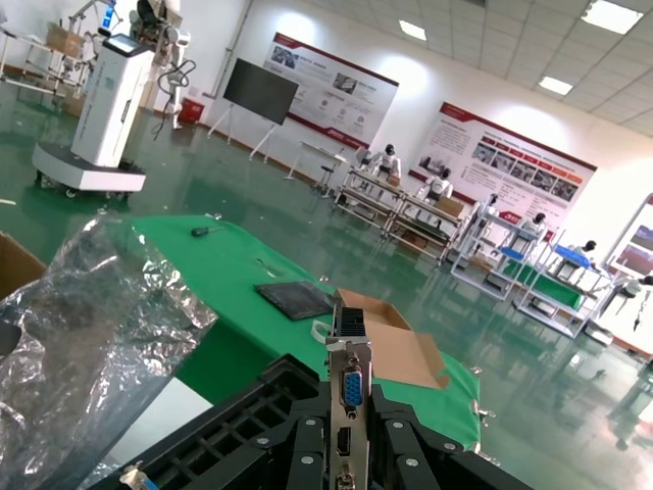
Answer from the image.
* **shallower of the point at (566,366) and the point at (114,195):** the point at (114,195)
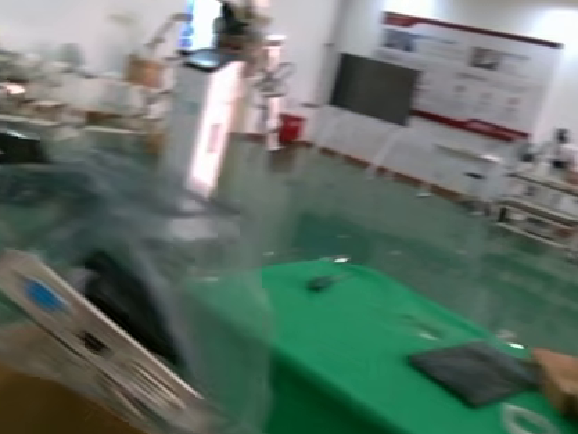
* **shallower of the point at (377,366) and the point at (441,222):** the point at (377,366)
